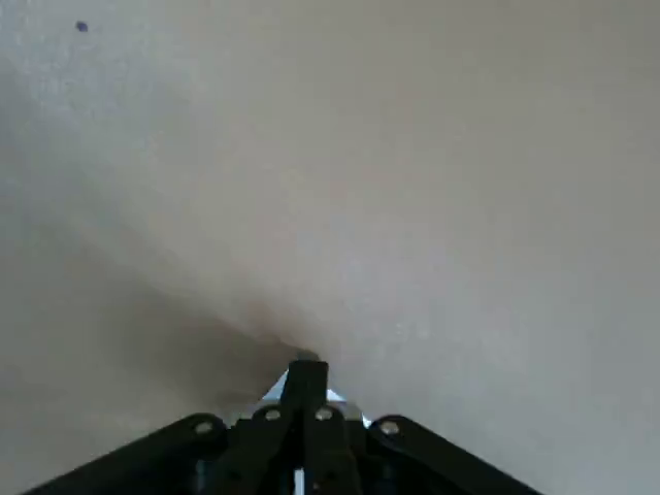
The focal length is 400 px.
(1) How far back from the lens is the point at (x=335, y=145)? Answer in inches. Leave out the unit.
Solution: 6.1
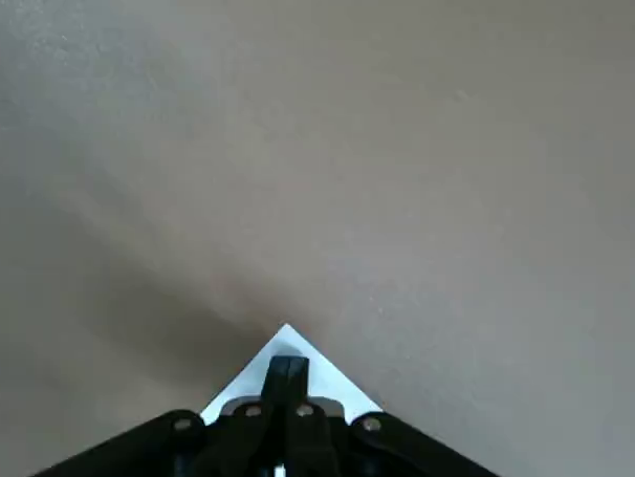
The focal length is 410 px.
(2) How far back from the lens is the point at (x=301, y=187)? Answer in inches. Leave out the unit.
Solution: 6.0
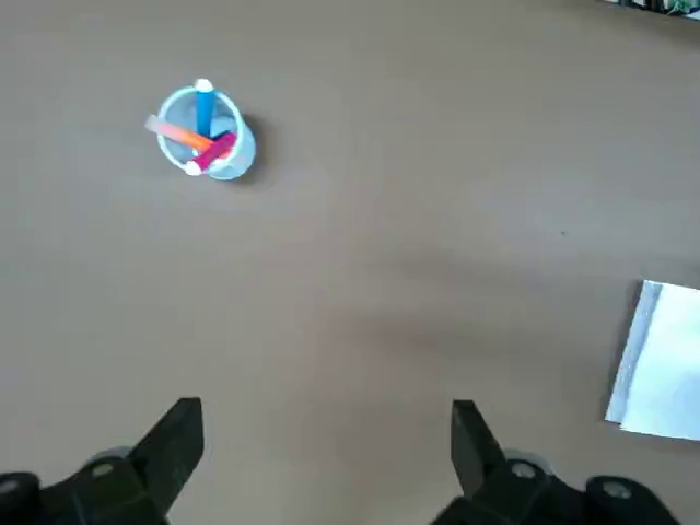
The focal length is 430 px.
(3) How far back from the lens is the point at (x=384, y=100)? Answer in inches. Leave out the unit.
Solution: 21.5
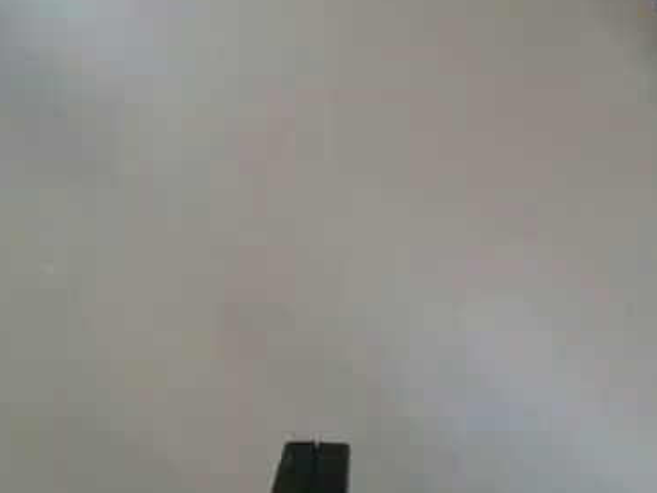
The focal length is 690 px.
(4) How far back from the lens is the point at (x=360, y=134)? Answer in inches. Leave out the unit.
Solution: 13.6
